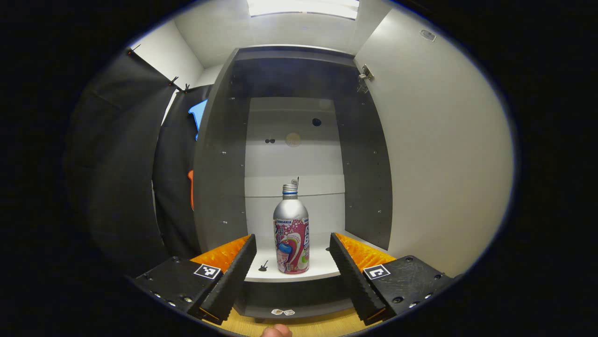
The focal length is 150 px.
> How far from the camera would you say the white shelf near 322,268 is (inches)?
Looks like 9.2 inches.
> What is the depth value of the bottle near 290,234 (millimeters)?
Estimated at 218 millimeters.
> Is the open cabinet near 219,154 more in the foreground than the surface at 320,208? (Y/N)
Y
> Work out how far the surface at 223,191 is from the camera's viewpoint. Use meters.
It's roughly 0.285 meters from the lens.
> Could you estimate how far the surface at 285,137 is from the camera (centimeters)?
51.4 centimeters or so.
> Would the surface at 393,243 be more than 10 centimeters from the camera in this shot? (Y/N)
Y
